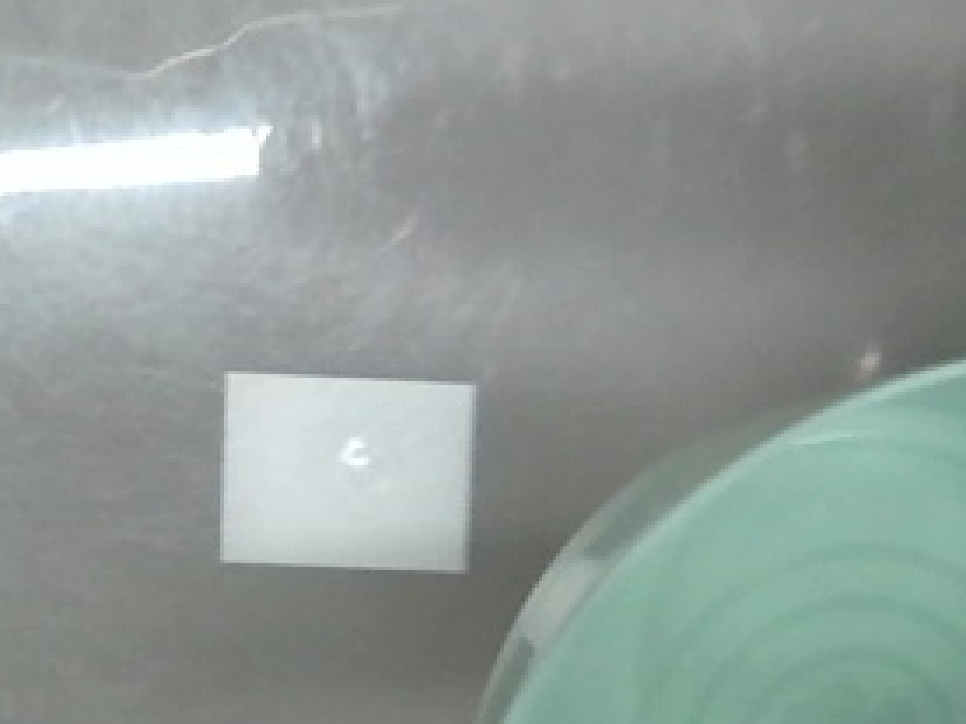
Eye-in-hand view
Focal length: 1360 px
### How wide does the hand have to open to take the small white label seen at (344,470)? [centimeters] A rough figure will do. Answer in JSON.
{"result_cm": 4}

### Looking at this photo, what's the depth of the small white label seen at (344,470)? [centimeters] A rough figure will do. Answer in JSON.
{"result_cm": 24}

